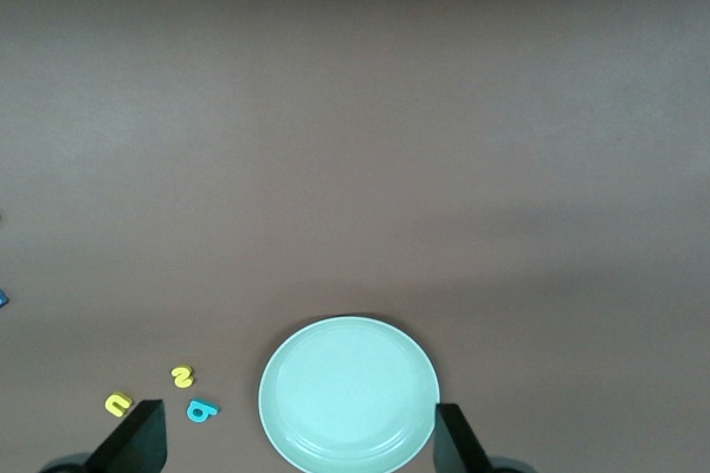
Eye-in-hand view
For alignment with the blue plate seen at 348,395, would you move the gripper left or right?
Right
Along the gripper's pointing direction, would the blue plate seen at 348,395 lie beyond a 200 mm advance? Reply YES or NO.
YES
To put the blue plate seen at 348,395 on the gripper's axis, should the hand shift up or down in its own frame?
Down
